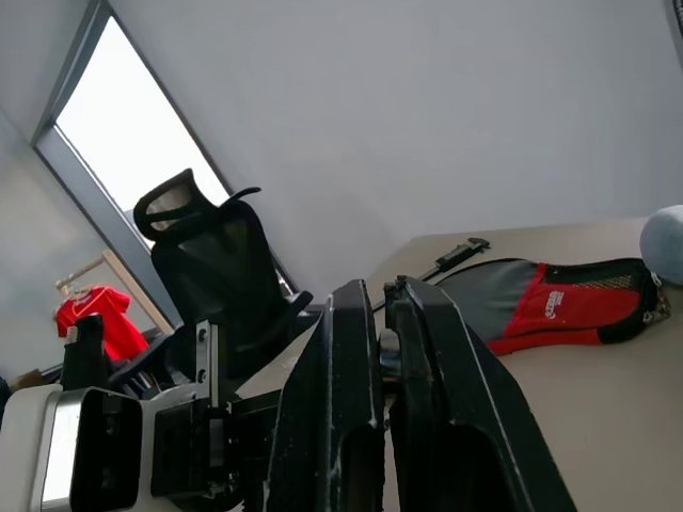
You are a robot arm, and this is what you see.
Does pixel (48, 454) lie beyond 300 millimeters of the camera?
No.

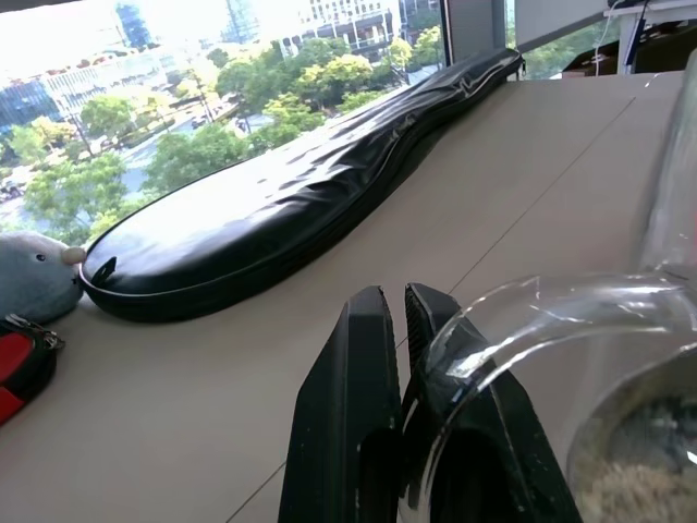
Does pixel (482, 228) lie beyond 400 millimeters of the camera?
No.

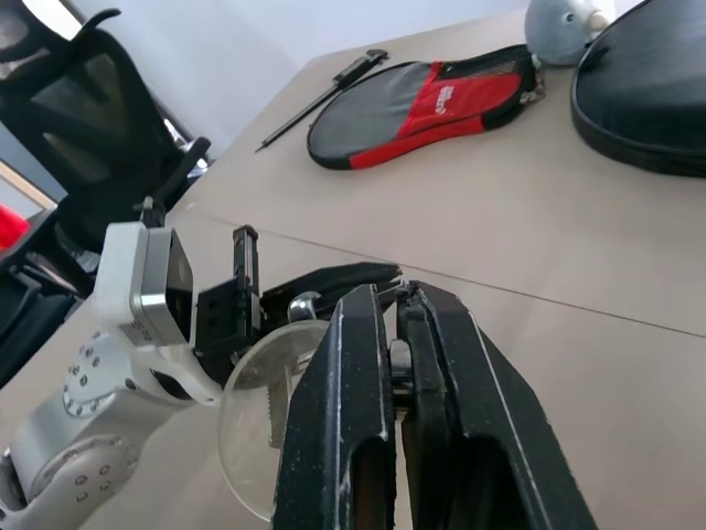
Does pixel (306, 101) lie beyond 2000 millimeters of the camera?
No.

